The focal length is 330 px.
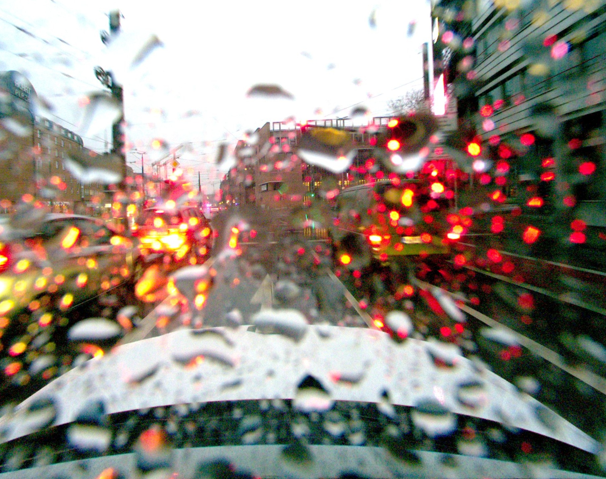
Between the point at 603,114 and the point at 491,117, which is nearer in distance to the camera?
the point at 603,114

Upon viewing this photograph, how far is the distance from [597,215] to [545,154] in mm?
6078

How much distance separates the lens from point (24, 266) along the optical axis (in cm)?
308

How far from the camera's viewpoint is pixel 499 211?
20.7 meters

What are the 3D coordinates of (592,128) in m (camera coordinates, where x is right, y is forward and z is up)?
(11.70, 14.14, 4.52)

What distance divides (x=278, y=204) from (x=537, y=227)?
6256 centimetres

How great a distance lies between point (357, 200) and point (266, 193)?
7289 cm

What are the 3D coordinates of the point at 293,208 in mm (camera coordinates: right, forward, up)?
(-2534, 75038, 7276)

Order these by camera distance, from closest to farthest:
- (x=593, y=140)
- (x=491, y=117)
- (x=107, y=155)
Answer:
(x=107, y=155), (x=593, y=140), (x=491, y=117)

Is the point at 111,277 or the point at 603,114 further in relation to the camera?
the point at 603,114

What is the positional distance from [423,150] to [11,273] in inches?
864

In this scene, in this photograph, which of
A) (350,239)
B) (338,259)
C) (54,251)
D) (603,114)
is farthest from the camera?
(603,114)

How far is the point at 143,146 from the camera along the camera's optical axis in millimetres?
16969

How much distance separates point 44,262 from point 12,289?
46cm

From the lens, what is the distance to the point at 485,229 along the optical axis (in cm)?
2110

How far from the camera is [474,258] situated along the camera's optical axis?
70.3 feet

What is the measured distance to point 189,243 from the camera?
8361 millimetres

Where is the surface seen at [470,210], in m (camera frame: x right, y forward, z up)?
(10.25, 21.33, 1.87)

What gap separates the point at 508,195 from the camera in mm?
20366

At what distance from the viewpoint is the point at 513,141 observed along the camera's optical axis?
1979cm

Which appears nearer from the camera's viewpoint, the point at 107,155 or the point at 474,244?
the point at 107,155

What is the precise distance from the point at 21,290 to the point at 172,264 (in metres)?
5.15

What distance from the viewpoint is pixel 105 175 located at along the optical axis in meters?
10.4
